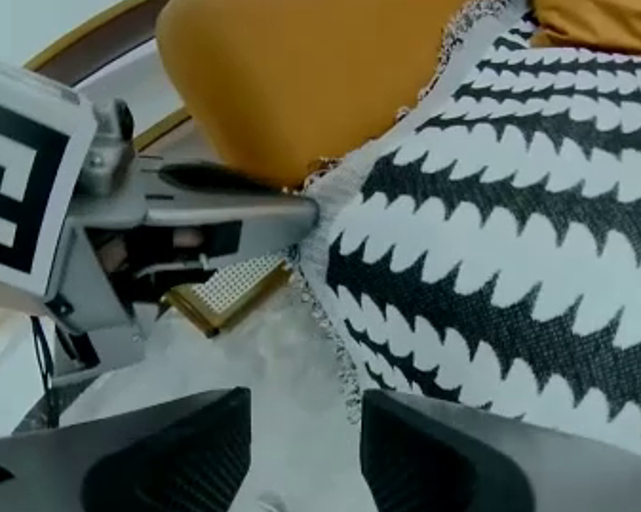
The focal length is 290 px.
Is the surface at (252, 204) set back farther from the camera than the surface at (318, 132)? Answer yes or no.
Answer:
No
What distance separates the surface at (162, 381) from the camera, in centimetres? Reply in plain English.
Answer:
Close to 67.5 centimetres.
How far away does the surface at (379, 90) sit from the point where this was shot, in centimetres? Reply in plain English.
Answer:
21.5 centimetres.
Give the depth of the surface at (172, 278) relative to the camera. [centimetres] Reply in plain English.
Answer:
14.2 centimetres, roughly.
